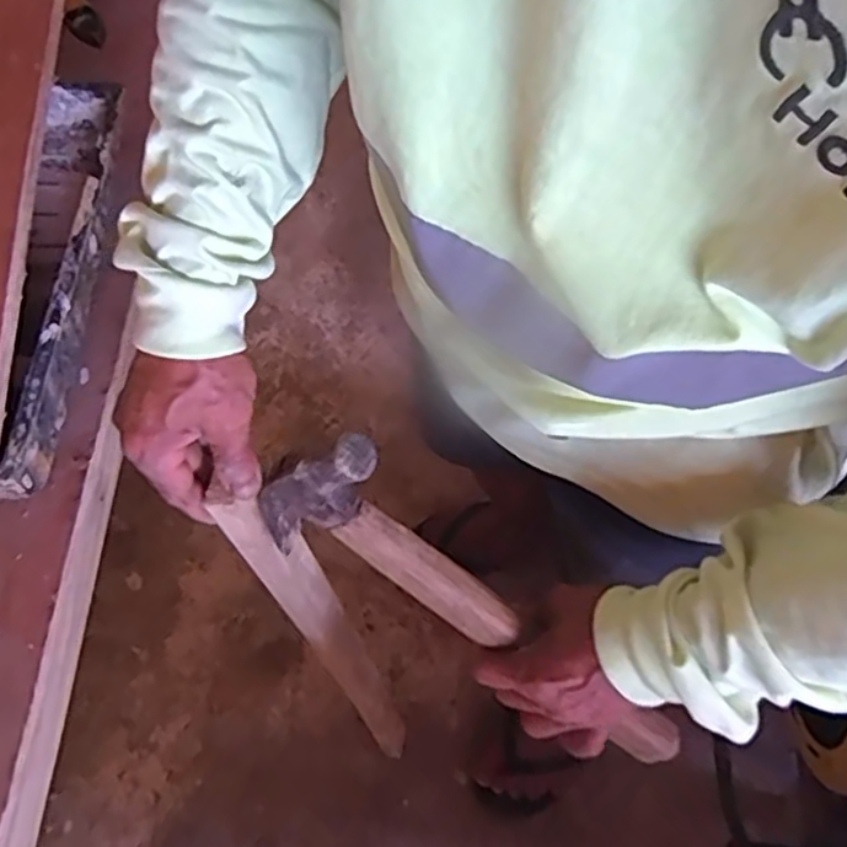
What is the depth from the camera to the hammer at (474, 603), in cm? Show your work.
Edge pixels: (317, 457), (644, 763)
Physical size parallel to the image plane: about 29.1 cm
Apparent size = sqrt((644 - 317)^2 + (763 - 457)^2) = 448 px
Focal length: about 790 px
Distance = focal length * physical size / apparent size = 790 * 29.1 / 448 = 51.3 cm
